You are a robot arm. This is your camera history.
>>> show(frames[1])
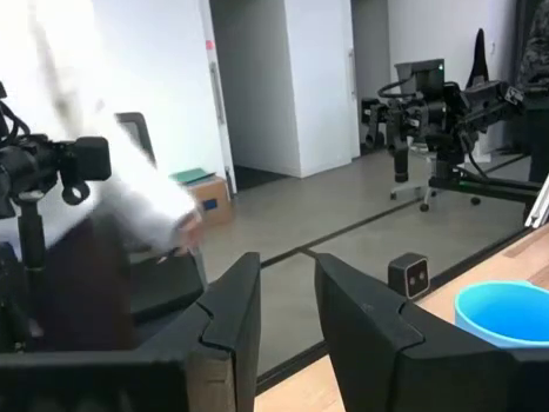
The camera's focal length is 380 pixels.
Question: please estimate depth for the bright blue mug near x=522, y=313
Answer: Approximately 0.33 m

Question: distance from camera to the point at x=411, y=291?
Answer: Approximately 0.47 m

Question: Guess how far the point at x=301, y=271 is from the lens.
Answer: Approximately 2.30 m

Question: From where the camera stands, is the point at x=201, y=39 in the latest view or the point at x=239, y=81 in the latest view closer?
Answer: The point at x=201, y=39 in the latest view

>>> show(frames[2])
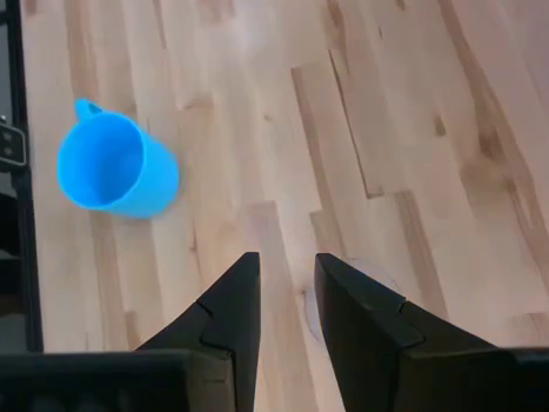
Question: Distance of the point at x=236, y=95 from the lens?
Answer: Approximately 0.41 m

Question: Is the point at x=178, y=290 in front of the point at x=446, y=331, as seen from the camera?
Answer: Nope

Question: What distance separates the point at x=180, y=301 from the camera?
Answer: Approximately 0.38 m

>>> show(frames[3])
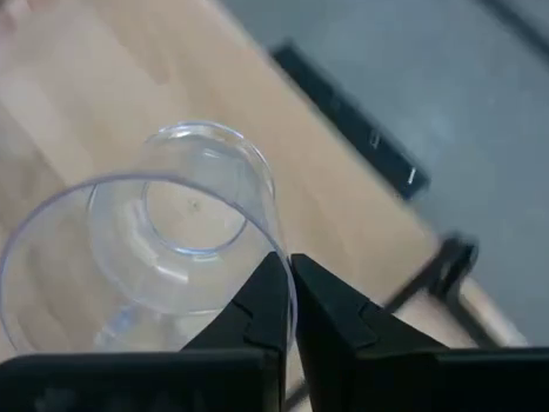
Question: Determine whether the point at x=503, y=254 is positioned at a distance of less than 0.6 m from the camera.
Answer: Nope

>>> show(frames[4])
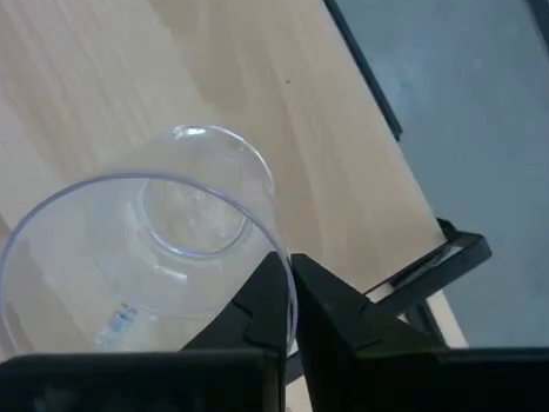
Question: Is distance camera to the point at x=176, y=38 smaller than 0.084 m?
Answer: Nope

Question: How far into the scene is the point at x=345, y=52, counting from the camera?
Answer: Approximately 0.20 m

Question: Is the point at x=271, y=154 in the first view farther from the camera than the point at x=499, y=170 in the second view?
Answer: Yep

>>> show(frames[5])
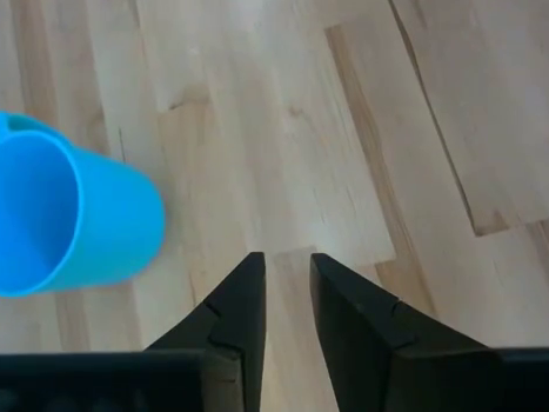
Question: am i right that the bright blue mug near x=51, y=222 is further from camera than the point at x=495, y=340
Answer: Yep

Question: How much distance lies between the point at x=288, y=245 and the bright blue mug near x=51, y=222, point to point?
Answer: Approximately 0.16 m

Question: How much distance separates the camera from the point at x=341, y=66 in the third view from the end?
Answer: Approximately 1.38 m

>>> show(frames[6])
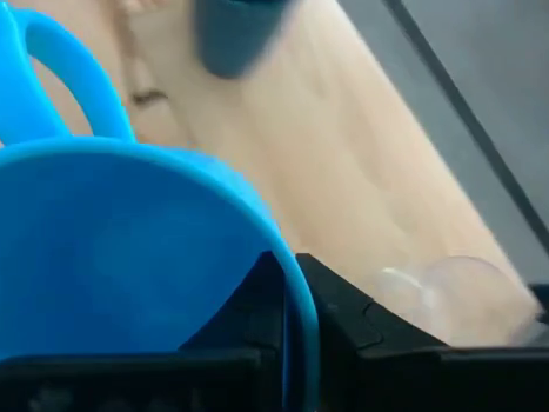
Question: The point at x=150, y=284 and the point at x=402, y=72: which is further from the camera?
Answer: The point at x=402, y=72

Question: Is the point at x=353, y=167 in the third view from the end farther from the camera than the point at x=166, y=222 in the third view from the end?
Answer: Yep

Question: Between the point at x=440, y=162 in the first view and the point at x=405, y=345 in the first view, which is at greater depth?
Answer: The point at x=440, y=162 in the first view

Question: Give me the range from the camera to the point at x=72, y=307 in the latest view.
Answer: Approximately 0.12 m

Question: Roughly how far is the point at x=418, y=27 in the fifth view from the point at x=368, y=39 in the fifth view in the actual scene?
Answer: Approximately 0.03 m

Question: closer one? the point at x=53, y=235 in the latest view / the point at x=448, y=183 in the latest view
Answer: The point at x=53, y=235 in the latest view

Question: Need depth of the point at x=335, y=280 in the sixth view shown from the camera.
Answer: Approximately 0.09 m

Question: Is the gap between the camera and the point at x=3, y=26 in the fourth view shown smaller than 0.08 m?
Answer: Nope

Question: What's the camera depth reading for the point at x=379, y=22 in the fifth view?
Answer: Approximately 0.24 m

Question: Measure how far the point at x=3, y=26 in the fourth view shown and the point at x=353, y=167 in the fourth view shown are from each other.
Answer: Approximately 0.19 m

